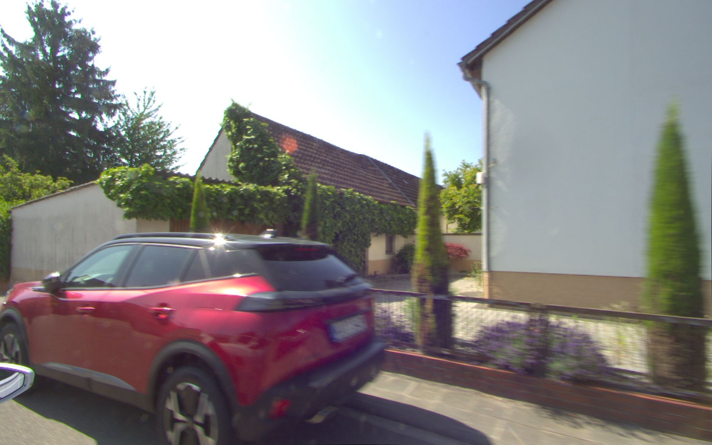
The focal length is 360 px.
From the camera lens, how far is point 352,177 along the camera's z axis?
14.0m

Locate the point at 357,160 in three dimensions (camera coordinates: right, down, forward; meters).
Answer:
(0.06, -3.10, 17.05)

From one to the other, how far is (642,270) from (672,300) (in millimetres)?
4085

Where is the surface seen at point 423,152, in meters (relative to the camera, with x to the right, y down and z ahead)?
(0.74, -0.81, 3.99)

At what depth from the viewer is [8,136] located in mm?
23254

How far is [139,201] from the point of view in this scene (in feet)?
21.3

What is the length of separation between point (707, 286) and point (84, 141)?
33116mm

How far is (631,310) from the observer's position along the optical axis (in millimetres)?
6329

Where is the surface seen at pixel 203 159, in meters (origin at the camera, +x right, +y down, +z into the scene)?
(-5.26, -2.31, 12.50)

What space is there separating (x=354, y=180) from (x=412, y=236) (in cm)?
462

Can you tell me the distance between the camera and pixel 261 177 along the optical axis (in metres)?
10.6

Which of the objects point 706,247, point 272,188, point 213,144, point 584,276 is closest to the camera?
point 706,247

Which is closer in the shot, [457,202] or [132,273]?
[132,273]

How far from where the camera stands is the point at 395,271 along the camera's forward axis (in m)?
15.3

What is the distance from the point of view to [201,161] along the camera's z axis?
1252cm

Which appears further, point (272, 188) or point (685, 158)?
point (272, 188)

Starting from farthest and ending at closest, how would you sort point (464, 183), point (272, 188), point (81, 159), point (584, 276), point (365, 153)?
1. point (81, 159)
2. point (365, 153)
3. point (464, 183)
4. point (272, 188)
5. point (584, 276)

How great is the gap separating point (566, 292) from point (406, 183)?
1388 cm

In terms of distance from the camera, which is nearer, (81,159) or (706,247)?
(706,247)

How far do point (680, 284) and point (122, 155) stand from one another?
35872 mm

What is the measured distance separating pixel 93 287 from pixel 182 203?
4380 mm

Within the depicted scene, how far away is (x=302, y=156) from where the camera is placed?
1208 centimetres

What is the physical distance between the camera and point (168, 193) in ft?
22.3
